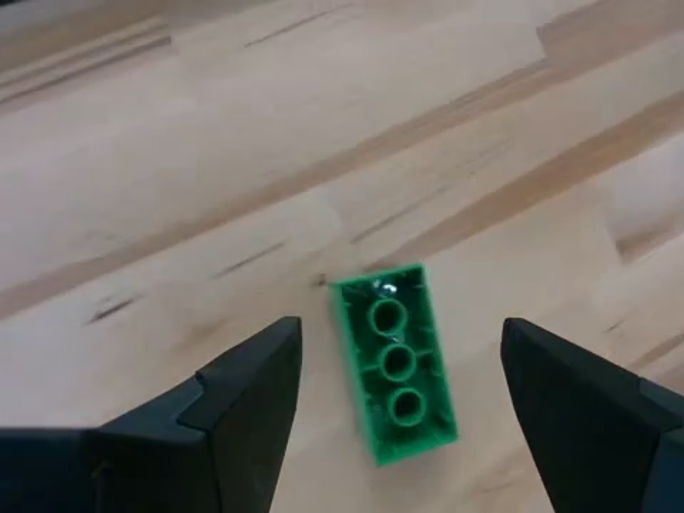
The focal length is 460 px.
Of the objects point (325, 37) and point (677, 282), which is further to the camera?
point (677, 282)

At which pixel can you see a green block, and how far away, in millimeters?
[396,364], 163 millimeters

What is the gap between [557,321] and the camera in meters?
0.192

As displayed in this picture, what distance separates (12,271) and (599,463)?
6.87 inches

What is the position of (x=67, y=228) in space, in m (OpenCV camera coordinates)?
(-0.092, -0.009, 0.160)

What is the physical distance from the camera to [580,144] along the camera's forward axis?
0.197 m

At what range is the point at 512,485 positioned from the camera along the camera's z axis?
0.606 feet

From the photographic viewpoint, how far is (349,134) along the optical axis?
17.9cm

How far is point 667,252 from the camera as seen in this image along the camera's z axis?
203 mm

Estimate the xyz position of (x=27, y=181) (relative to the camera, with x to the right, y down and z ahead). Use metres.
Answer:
(-0.104, -0.025, 0.159)

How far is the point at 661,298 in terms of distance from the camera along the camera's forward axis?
20.1 centimetres

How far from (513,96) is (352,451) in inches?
6.25

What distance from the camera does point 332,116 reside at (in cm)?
17.8

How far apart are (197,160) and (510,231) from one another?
0.415 ft

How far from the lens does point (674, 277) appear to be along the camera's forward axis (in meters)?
0.203

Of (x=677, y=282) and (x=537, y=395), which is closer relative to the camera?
(x=537, y=395)

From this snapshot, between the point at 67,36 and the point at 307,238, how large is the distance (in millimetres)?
107

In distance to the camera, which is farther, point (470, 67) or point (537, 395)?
point (470, 67)
